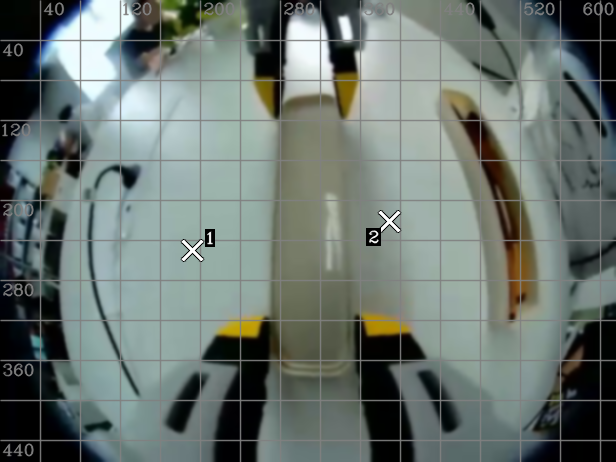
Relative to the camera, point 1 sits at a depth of 150mm.
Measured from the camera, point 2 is 137mm away.
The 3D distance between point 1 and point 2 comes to 161mm.
